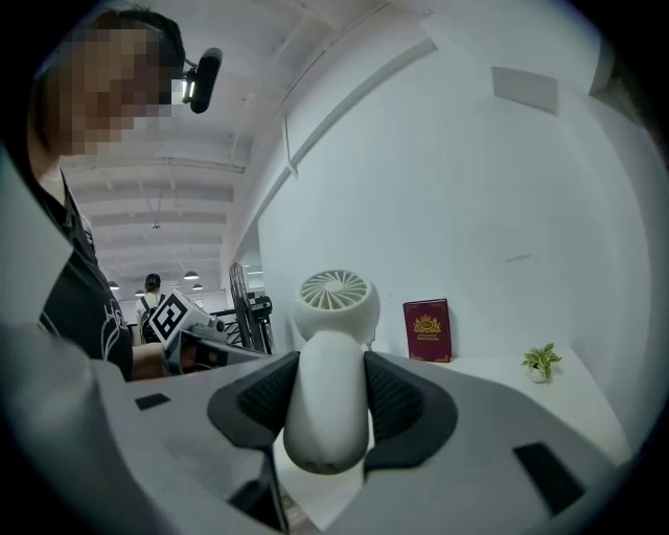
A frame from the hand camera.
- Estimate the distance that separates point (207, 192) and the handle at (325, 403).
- roughly 4.20 m
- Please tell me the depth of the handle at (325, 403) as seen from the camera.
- roughly 0.07 m
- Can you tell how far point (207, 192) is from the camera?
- roughly 2.68 m
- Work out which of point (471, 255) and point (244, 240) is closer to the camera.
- point (471, 255)
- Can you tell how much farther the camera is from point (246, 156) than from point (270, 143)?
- roughly 0.60 m
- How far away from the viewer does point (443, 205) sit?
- roughly 0.46 m
